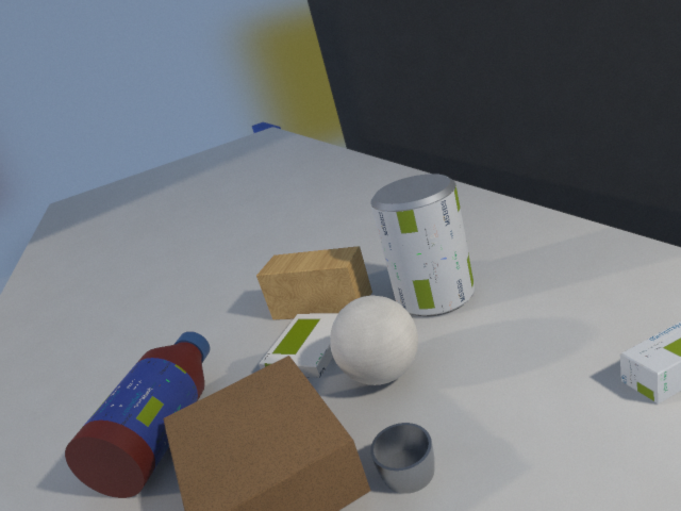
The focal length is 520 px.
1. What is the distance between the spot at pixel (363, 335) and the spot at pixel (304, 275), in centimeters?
roughly 14.3 centimetres
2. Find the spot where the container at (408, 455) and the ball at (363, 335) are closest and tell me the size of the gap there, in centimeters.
roughly 4.7 centimetres
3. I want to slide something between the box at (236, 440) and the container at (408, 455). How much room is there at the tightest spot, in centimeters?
roughly 0.7 centimetres
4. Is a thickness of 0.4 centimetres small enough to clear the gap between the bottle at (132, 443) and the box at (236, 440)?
yes
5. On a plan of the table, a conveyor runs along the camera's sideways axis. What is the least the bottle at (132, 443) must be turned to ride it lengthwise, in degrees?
roughly 78 deg
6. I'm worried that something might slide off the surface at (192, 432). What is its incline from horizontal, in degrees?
roughly 0 deg
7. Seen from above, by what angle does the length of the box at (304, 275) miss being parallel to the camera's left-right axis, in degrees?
roughly 18 deg
